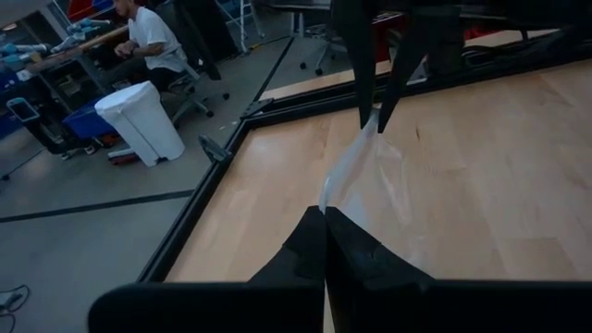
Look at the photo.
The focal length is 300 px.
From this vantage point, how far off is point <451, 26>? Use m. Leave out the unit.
0.18
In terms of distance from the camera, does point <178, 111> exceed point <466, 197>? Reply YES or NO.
YES
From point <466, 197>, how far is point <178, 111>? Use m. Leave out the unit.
3.14
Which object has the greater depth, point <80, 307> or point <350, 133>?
point <80, 307>
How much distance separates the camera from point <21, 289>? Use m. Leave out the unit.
1.80
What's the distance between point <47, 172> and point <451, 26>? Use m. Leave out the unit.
4.33
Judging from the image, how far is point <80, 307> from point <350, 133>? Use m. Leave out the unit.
1.77
